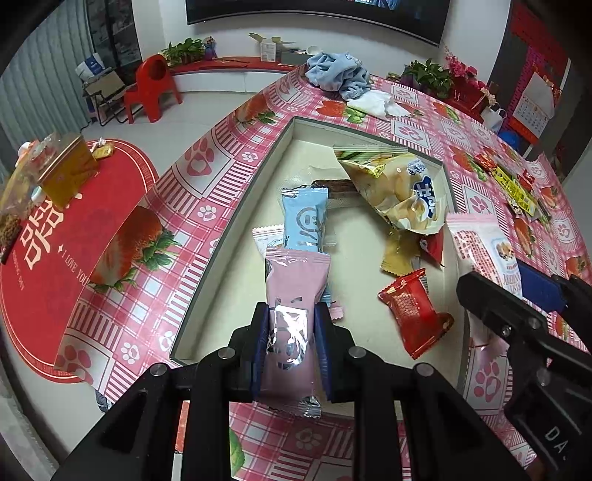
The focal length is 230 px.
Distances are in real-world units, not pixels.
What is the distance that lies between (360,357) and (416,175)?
0.498 feet

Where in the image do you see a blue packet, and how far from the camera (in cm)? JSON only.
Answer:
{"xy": [303, 218], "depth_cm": 16.0}

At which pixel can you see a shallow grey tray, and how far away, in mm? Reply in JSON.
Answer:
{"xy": [236, 218], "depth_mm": 179}

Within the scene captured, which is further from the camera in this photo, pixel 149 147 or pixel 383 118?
pixel 149 147

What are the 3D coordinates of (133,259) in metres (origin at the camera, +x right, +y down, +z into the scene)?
(-0.137, 0.006, 0.165)

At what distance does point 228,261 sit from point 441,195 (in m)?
0.25

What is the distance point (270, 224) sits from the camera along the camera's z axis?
210mm

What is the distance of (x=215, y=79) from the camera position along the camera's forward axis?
131.9 cm

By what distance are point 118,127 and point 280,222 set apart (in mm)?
2177

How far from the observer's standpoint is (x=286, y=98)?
1.090 feet

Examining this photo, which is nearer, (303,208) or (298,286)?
(298,286)

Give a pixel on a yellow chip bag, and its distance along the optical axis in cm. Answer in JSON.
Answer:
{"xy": [400, 188], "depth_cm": 16.1}

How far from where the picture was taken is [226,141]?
24.3 centimetres

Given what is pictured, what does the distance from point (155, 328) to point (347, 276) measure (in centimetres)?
16.5

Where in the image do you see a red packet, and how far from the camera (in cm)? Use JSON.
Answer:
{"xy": [413, 309], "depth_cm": 14.7}

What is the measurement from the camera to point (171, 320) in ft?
0.53

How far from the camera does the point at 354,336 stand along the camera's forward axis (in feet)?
0.53

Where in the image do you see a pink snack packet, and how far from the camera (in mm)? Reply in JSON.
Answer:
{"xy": [296, 278], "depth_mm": 128}

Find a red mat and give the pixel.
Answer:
[44,236]

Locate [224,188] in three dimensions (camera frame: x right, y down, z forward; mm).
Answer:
(-70, -68, 227)

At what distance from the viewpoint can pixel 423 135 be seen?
0.32 metres

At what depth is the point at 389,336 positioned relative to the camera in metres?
0.16

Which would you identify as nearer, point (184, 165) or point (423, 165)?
point (423, 165)
